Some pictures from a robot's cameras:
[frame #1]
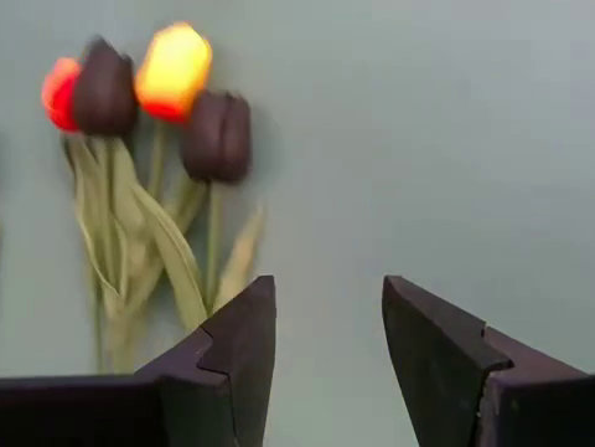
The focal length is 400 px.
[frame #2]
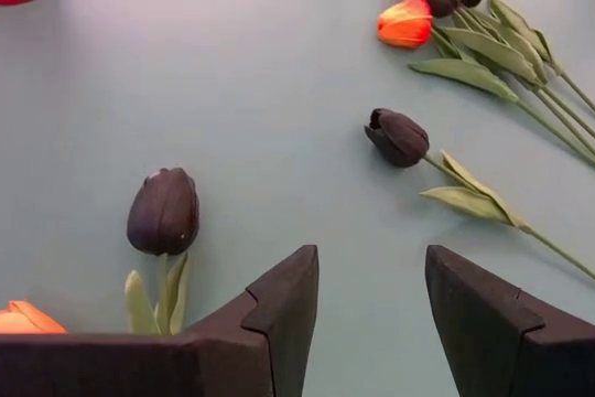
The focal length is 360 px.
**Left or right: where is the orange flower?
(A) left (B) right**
(B) right

